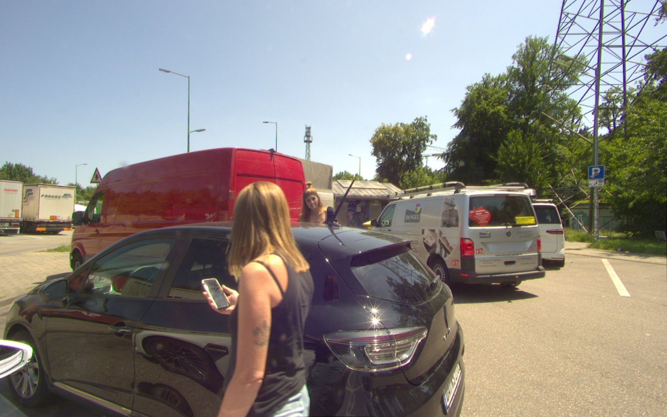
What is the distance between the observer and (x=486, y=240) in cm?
602

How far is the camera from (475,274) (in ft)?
19.3

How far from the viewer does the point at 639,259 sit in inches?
467

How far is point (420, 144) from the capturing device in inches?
2493

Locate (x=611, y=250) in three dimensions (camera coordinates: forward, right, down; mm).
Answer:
(14559, 11836, 1441)

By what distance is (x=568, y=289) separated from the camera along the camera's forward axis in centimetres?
702

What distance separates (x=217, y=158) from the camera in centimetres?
514

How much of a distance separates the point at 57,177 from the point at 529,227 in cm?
9317

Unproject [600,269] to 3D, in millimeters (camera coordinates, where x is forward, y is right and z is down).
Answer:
(9819, 7667, 1501)

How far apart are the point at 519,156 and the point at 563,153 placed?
23275 mm

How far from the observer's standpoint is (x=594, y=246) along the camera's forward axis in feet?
50.7

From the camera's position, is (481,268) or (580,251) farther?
(580,251)

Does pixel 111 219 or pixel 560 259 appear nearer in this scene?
pixel 111 219

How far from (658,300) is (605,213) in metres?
36.5

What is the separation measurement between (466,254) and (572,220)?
134 ft

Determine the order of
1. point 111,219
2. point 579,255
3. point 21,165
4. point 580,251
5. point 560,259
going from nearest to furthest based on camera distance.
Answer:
point 111,219, point 560,259, point 579,255, point 580,251, point 21,165

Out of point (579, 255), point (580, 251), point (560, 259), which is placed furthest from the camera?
point (580, 251)

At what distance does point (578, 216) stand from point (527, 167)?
39.6 ft

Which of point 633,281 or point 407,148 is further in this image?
point 407,148

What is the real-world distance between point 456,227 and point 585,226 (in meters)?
38.2

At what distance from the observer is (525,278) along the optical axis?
608cm

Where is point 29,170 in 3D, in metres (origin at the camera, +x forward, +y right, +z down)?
(68.45, -61.23, -8.60)

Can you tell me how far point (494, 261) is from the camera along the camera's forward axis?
6.00 meters
